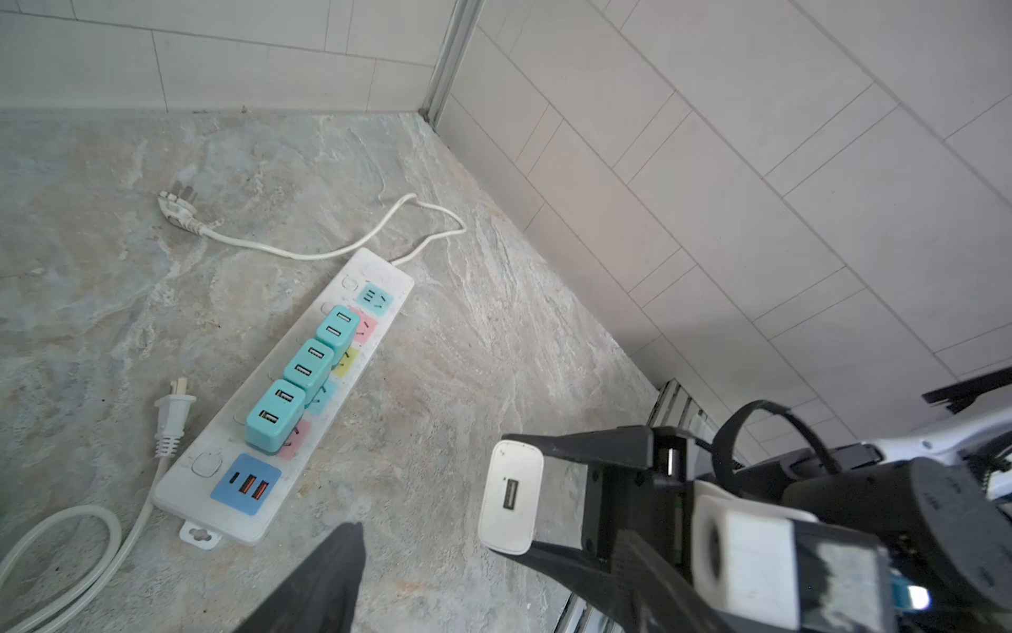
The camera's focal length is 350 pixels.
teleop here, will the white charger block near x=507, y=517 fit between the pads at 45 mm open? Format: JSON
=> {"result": true}
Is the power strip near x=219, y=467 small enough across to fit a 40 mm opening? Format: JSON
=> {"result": false}
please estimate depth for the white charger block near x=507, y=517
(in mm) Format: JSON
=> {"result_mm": 170}
